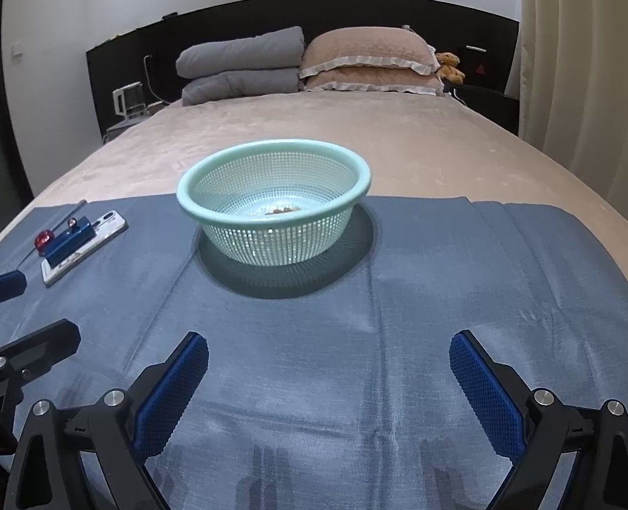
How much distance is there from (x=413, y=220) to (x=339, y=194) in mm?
96

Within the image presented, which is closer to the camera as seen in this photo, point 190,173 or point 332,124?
point 190,173

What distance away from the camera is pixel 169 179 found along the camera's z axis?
1.601 feet

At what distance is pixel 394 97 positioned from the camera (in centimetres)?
109.1

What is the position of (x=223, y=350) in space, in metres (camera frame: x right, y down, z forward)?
(-0.073, 0.076, 0.225)

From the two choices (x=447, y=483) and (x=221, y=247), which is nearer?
(x=447, y=483)

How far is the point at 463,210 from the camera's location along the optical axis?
35.6 cm

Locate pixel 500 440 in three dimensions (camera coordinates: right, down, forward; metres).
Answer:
(0.052, 0.053, 0.061)

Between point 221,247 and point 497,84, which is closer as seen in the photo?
point 221,247

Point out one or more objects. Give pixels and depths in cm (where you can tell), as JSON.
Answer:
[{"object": "mint-green mesh basket", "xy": [189, 198]}, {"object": "blue box", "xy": [68, 240], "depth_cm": 32.0}, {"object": "red bead ornament", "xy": [43, 237]}, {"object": "white phone", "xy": [113, 220], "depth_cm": 38.2}, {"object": "curtain", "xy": [619, 71]}, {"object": "blue cloth", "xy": [423, 292], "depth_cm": 26.3}]

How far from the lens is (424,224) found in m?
0.342

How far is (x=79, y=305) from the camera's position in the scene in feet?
0.853

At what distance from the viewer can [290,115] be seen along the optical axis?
82.2 centimetres

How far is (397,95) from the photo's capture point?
1108mm

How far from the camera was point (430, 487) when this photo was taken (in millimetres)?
132

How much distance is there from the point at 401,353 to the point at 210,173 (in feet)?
0.954

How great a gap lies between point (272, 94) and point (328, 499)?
140.6 cm

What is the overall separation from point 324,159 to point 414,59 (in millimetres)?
1143
